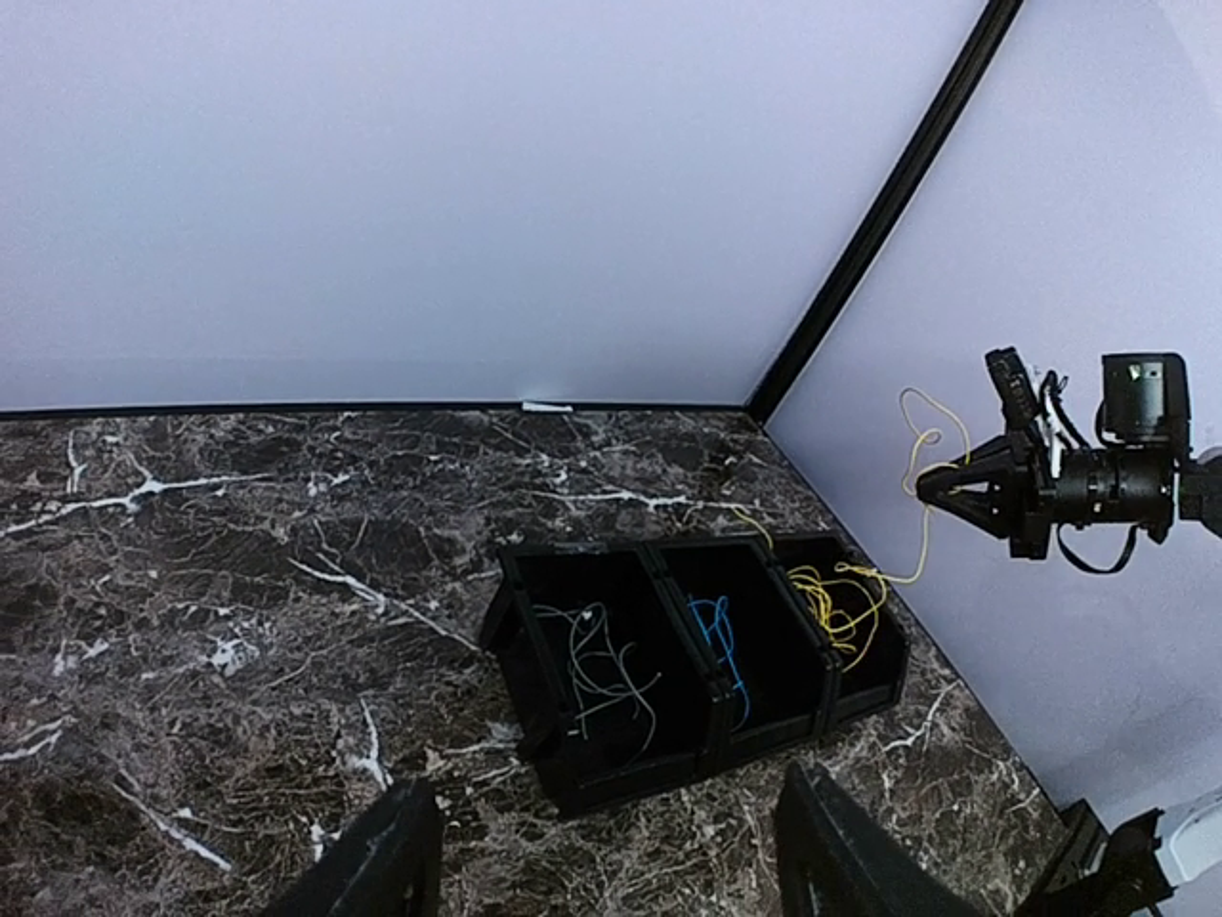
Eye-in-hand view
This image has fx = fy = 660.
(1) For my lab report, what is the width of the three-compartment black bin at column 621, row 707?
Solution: 13.1 cm.
